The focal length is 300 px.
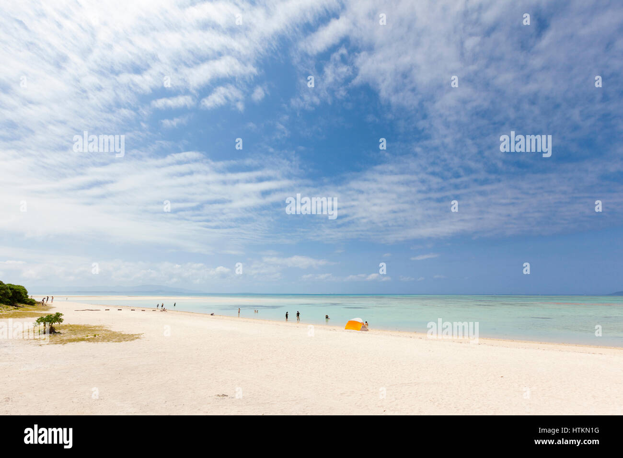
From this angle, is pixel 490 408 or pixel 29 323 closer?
pixel 490 408

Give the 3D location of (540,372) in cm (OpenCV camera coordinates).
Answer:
(1193, 750, 1554)

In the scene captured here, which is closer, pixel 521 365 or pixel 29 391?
pixel 29 391

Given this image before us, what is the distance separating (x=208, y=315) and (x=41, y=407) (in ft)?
158

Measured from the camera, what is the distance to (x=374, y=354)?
65.3 ft

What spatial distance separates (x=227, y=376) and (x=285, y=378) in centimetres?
270

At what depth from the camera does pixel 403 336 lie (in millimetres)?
31422

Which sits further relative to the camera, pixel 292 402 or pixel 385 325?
pixel 385 325

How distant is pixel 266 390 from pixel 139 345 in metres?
14.3

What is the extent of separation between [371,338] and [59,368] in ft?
73.2

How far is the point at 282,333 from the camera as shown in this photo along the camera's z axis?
30734mm

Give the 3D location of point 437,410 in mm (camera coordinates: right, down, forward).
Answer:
(4222, 6104, 10008)

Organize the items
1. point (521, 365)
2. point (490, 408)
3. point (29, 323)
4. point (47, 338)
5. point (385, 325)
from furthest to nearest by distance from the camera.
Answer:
point (385, 325), point (29, 323), point (47, 338), point (521, 365), point (490, 408)

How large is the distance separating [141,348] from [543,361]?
2605cm

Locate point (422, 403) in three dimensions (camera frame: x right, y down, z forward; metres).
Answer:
(4.01, 6.28, 10.74)

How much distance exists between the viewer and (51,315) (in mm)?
26234

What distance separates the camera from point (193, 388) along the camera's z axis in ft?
39.0

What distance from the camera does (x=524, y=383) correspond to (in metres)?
13.6

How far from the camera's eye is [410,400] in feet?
35.9

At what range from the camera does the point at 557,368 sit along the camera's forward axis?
1664cm

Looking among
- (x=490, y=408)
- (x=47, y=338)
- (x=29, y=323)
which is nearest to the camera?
(x=490, y=408)

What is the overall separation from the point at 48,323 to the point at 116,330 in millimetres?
5274
